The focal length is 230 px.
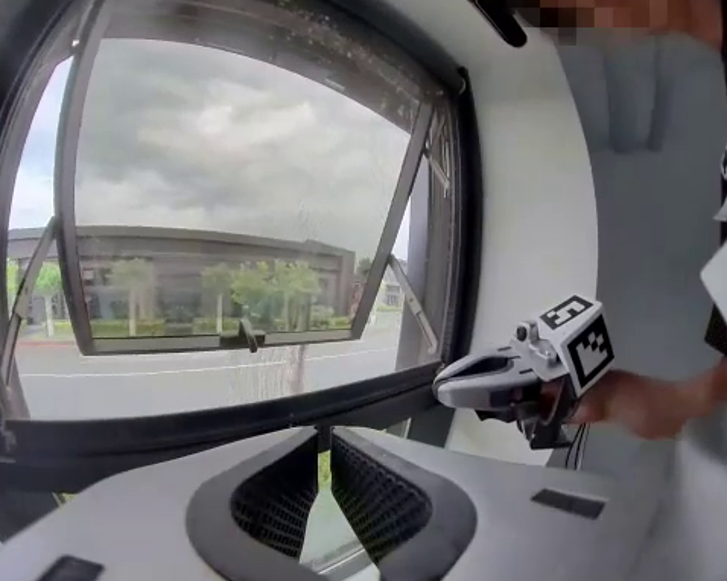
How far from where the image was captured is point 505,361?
23.7 cm

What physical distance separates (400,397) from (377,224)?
0.482 metres

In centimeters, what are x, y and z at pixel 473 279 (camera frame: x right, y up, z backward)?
(26.4, 3.0, -54.4)

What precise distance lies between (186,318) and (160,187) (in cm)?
29.7

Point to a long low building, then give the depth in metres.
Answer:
(187, 259), 0.412 metres

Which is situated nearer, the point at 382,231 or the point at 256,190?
the point at 256,190

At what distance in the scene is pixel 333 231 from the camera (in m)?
0.617

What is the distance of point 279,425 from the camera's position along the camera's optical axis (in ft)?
0.912

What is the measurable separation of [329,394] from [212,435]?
18.7cm

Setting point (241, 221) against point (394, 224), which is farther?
point (394, 224)

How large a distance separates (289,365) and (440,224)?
580 mm

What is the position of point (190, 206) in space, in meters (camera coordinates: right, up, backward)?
(-0.342, 0.185, -0.382)

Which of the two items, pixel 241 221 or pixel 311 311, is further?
pixel 311 311

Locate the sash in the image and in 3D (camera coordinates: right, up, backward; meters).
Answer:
(216, 190), at (-0.293, 0.216, -0.402)

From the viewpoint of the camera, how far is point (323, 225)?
0.591 meters

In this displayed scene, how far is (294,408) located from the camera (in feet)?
0.981

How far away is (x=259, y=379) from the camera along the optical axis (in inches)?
22.81

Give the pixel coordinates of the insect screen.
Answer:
(279, 23)

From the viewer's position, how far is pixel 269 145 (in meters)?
0.424

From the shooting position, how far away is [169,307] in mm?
408
